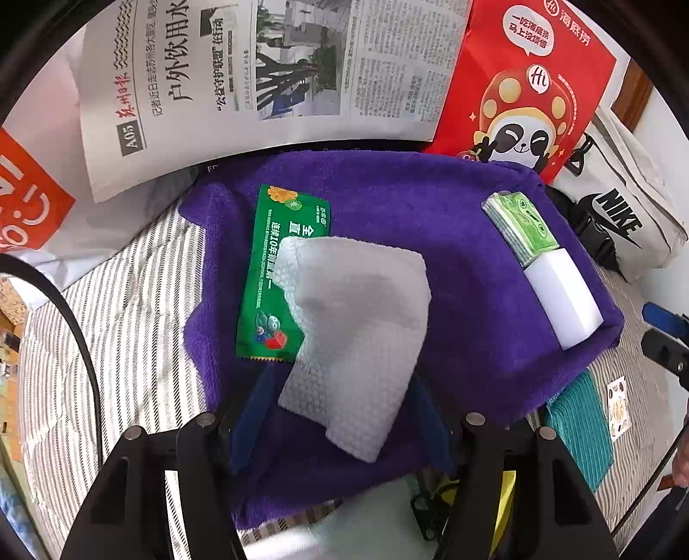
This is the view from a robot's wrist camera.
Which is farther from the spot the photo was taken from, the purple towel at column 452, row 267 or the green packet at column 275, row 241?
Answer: purple towel
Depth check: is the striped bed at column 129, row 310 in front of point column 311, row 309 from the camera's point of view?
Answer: no
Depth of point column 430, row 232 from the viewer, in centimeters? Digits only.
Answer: 19.4
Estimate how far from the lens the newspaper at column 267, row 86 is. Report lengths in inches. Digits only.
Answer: 5.0
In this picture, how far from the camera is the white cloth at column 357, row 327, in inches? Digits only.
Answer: 4.3
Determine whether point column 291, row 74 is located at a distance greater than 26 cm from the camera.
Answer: no
